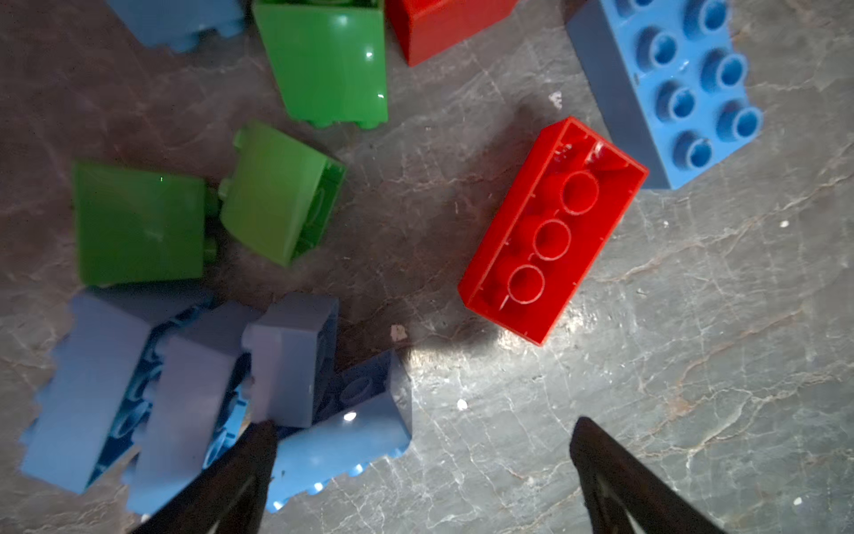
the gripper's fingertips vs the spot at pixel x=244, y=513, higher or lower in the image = higher
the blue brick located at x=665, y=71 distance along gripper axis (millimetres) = 46
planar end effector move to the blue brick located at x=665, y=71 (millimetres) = right 76; up 96
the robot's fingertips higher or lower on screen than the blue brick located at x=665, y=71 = lower
